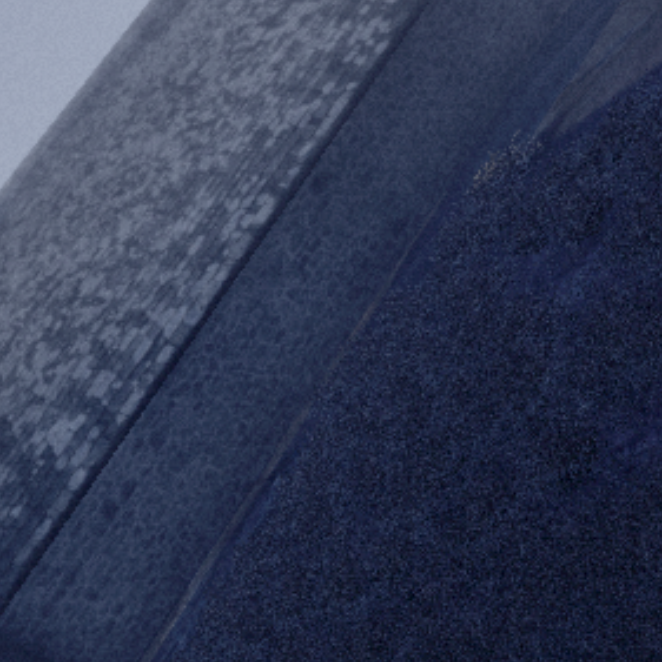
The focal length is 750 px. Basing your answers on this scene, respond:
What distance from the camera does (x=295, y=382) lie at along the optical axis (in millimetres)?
16292

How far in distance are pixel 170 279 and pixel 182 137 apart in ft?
14.4

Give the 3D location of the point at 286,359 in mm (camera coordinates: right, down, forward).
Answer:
(-983, 716, 16314)

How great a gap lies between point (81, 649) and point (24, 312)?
8.09 metres

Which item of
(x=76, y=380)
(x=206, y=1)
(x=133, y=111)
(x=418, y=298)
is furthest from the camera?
(x=206, y=1)

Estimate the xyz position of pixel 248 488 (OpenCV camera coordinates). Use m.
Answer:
(-1.76, 3.40, 15.58)

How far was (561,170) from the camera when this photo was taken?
9.82m

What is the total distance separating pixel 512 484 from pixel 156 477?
36.1 feet

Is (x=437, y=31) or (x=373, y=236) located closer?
(x=373, y=236)

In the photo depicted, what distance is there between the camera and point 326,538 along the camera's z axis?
8.29 m

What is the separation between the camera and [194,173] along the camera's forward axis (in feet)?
60.4

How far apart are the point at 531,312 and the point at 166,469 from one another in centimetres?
1007

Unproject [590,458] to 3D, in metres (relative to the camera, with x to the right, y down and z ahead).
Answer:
(1.80, 0.91, 5.18)

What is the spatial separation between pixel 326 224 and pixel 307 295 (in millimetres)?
1641

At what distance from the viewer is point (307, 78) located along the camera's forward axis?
61.1 feet

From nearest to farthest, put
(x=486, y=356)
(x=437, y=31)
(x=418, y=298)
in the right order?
(x=486, y=356), (x=418, y=298), (x=437, y=31)

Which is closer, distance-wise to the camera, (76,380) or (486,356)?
(486,356)

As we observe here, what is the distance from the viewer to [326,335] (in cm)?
1669

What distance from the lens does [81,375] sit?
16.2 m

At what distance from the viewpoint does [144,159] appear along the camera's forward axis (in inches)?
769

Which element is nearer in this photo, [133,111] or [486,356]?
[486,356]

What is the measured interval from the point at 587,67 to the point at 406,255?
5.18 meters

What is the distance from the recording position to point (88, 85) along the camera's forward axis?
2265 cm
